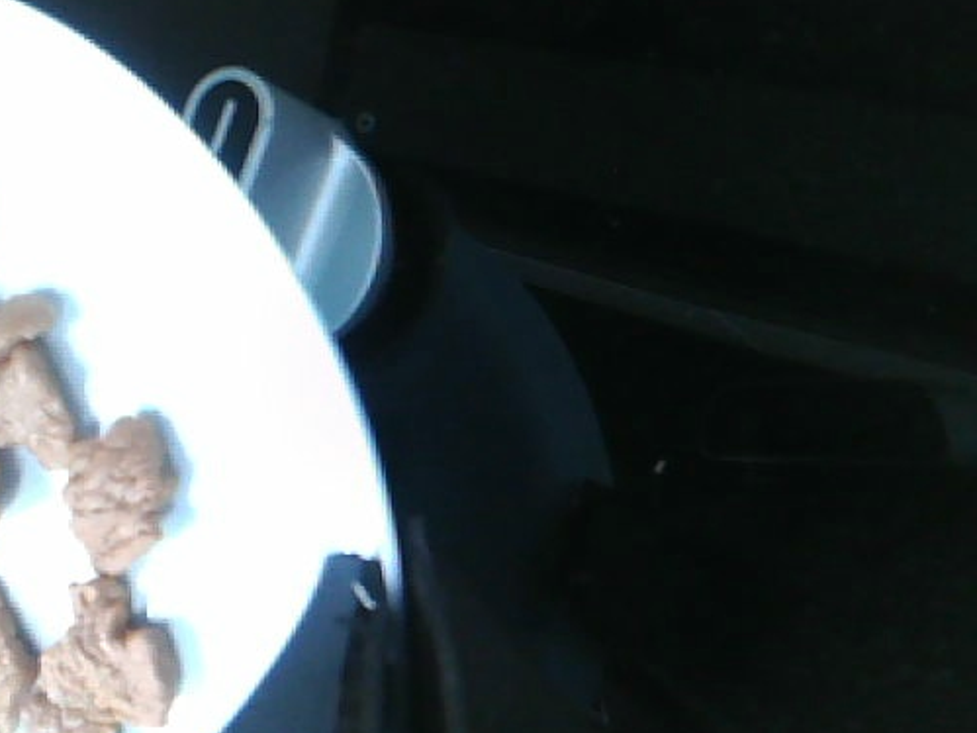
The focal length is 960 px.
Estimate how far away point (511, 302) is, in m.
0.167
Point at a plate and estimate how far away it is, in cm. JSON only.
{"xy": [104, 206], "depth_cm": 13.9}
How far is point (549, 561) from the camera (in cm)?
16.1
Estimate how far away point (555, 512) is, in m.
0.161
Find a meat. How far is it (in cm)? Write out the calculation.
Pixel: (122, 485)
Edge pixels: (103, 436), (140, 556)
Apparent size = √((140 - 103)² + (556 - 436)²) = 126 px
True size ≈ 1.9 cm
Depth = focal length · true size / apparent size = 960 · 1.9 / 126 = 14.5 cm
